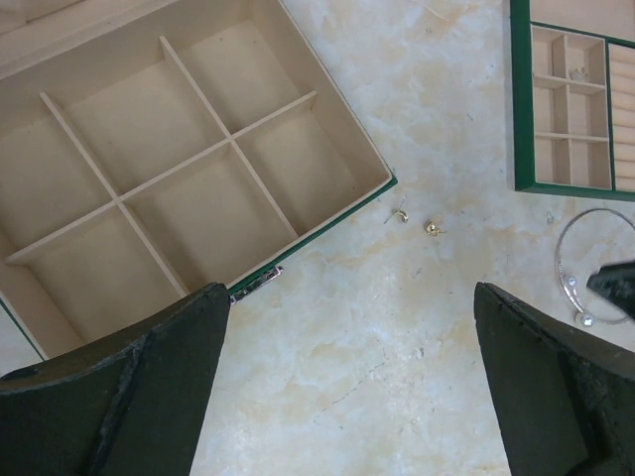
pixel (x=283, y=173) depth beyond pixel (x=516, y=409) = 22.0 centimetres
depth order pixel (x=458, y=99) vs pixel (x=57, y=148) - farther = pixel (x=458, y=99)
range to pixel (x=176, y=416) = 10.8 centimetres
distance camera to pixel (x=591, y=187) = 35.7 centimetres
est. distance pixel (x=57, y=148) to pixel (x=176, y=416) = 25.5 centimetres
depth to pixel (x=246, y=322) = 31.4 centimetres
